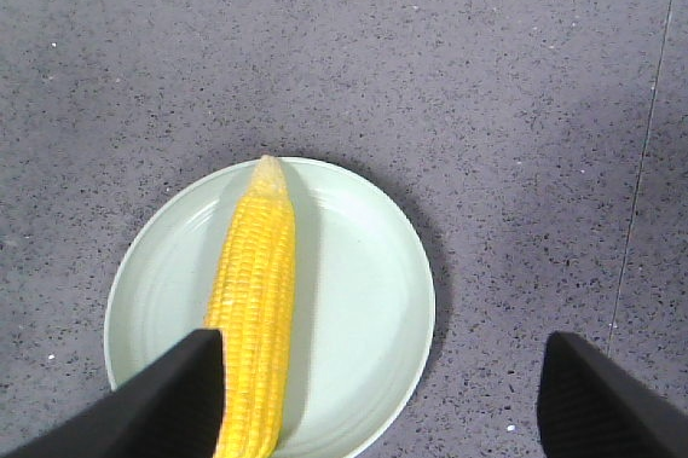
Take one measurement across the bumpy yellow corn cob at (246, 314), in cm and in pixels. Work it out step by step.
Actual size ≈ 4.5 cm
Opposite edges: (208, 311), (291, 318)
Size in pixels = √((291 - 208)² + (318 - 311)²) = 83 px
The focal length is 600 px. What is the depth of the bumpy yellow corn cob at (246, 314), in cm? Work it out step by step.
Depth = focal length × actual size / size in pixels = 600 × 4.5 / 83 = 32.5 cm
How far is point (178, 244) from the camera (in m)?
0.39
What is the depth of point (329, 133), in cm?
42.5
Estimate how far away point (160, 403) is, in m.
0.09
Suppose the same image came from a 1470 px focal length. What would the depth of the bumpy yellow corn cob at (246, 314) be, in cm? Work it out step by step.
Depth = focal length × actual size / size in pixels = 1470 × 4.5 / 83 = 79.7 cm
